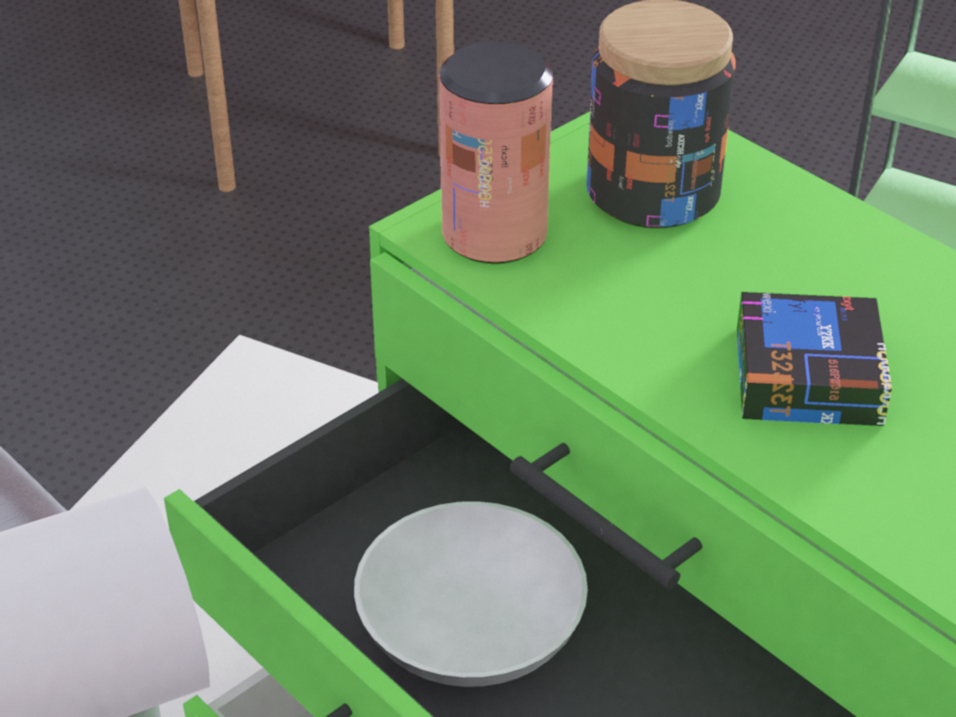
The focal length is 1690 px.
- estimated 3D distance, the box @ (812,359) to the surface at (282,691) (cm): 49.5
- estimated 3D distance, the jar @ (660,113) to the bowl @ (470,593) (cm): 32.5
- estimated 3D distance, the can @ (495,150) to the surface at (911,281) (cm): 26.8
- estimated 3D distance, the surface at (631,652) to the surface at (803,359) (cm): 23.4
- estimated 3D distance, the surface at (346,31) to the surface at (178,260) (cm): 75.4
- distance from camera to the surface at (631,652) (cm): 105.0
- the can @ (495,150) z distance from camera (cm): 98.4
